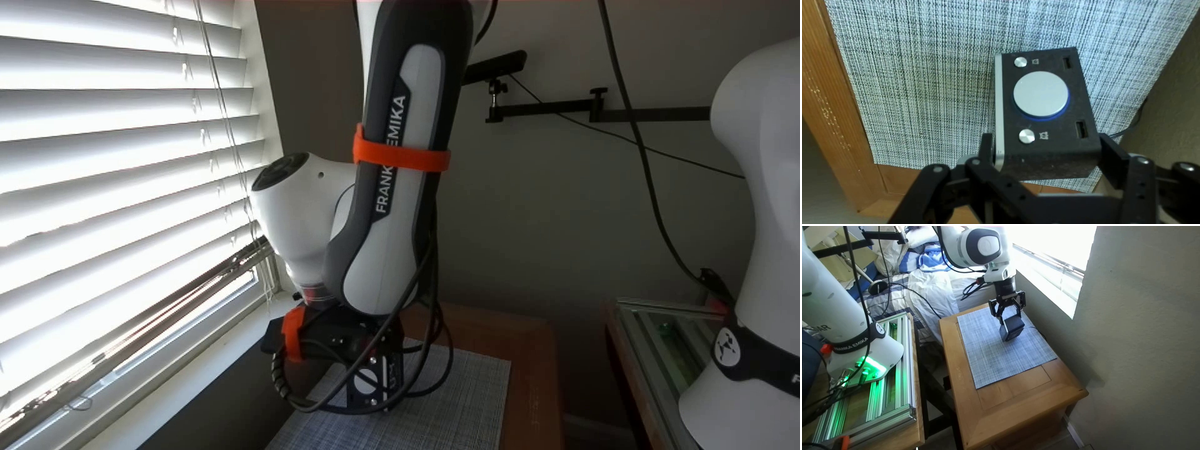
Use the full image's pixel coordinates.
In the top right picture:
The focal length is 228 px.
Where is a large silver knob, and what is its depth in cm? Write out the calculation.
Position in the image: (1041, 94)
Edge pixels: (1013, 91), (1068, 97)
Apparent size = sqrt((1068 - 1013)**2 + (97 - 91)**2) = 55 px
Actual size ~ 3.7 cm
Distance = focal length * actual size / apparent size = 228 * 3.7 / 55 = 15.3 cm
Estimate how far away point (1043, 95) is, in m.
0.156
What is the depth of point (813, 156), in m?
0.360
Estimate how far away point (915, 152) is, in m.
0.327
